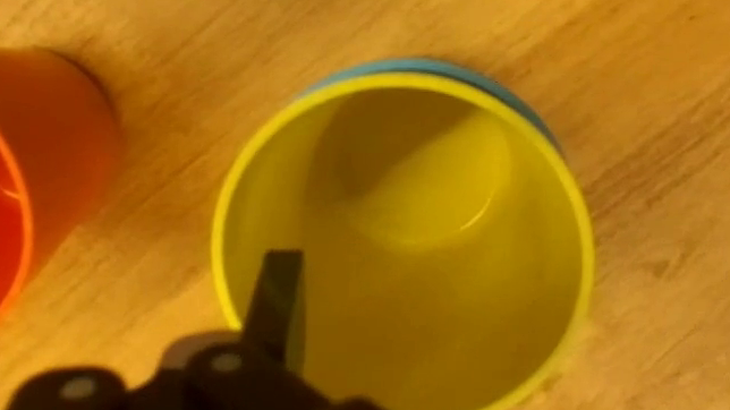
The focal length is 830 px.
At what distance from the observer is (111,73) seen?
0.272 meters

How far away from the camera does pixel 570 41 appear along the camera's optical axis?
0.833 feet

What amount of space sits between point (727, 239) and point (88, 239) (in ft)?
0.704

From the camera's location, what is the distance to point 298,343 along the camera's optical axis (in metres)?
0.141

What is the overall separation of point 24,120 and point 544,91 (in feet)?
0.497

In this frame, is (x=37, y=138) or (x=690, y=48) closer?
(x=37, y=138)

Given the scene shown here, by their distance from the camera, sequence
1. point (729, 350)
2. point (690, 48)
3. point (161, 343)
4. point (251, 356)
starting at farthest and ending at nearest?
point (161, 343), point (729, 350), point (690, 48), point (251, 356)

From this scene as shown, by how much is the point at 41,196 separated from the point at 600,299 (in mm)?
178

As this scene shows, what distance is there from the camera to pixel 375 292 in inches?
9.86

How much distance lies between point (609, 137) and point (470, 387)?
0.105 m

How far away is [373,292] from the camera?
0.250 m

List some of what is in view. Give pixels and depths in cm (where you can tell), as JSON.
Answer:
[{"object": "blue cup", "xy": [422, 66]}, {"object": "yellow cup", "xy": [422, 224], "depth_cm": 27.4}]

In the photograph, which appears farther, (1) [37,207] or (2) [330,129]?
(2) [330,129]

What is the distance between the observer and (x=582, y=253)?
178 millimetres

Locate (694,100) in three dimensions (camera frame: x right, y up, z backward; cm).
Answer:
(10.2, 3.2, -25.6)

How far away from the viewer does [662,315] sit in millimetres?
279

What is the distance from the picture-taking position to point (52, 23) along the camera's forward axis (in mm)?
269

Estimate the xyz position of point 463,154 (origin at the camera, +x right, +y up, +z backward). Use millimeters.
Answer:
(31, 16, -265)
